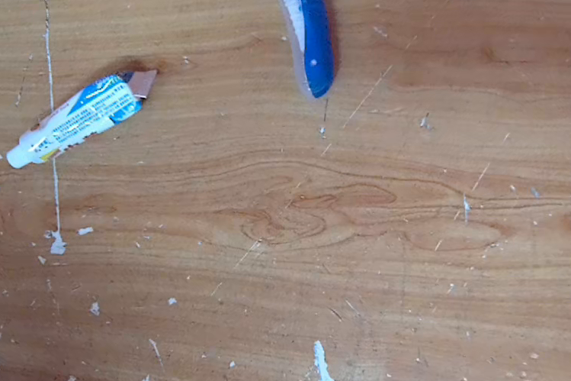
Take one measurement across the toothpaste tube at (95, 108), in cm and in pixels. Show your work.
Real span ≈ 9.9 cm
Edges: (7, 155), (155, 77)
Span in pixels = √((155 - 7)² + (155 - 77)²) = 167 px
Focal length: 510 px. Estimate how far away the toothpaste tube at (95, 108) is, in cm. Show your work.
Depth = focal length × real span / span in pixels = 510 × 9.9 / 167 = 30.2 cm
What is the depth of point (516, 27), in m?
0.24
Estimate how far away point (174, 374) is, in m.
0.28
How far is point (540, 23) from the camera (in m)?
0.24
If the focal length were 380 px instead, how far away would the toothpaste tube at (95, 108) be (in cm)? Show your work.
Depth = focal length × real span / span in pixels = 380 × 9.9 / 167 = 22.5 cm
